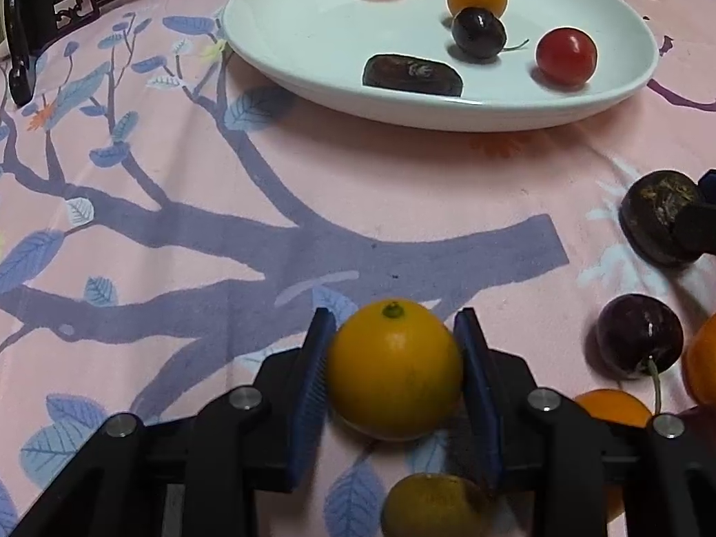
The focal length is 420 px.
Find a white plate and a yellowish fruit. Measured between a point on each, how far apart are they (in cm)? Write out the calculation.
White plate: pixel (302, 21), depth ≈ 24.6 cm
Yellowish fruit: pixel (394, 360), depth ≈ 9.3 cm
Difference in the image plane ≈ 16.5 cm
Depth difference = 24.6 − 9.3 = 15.3 cm
Total distance = √(difference in the image plane² + depth difference²) = √(16.5² + 15.3²) = 22.5 cm
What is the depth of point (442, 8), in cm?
26.4
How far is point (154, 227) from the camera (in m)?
0.151
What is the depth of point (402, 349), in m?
0.095
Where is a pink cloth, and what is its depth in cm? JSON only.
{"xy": [111, 245], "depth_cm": 14.5}
